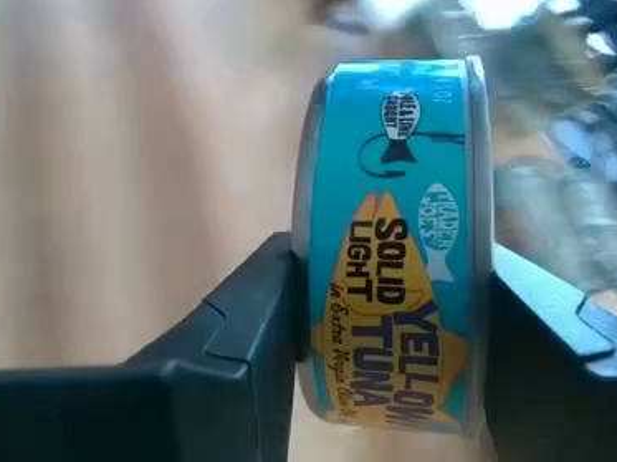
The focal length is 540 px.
Width across the blue tuna tin near (396, 264), please. In inches, please.
It measures about 1.3 in.

How long do you think the blue tuna tin near (396, 264) is? In inches, please.
Maybe 2.6 in.

Please report the distance between the lens and the blue tuna tin near (396, 264). In inches, please.
I'd estimate 3.4 in.

